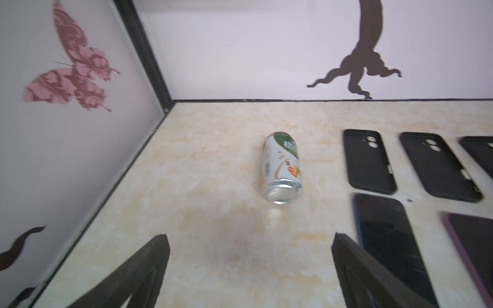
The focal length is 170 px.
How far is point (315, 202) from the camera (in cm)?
29.3
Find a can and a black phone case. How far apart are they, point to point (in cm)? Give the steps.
Can: at (281, 185), depth: about 25.6 cm
Black phone case: at (370, 175), depth: about 31.6 cm
Offset in the image plane: about 17.5 cm
Depth offset = 31.6 - 25.6 = 6.0 cm
Distance = sqrt(offset in the image plane^2 + depth offset^2) = sqrt(17.5^2 + 6.0^2) = 18.5 cm
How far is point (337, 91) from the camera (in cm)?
52.1
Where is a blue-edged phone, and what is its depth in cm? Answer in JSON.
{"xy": [386, 234], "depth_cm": 24.4}
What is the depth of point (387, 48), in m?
0.447
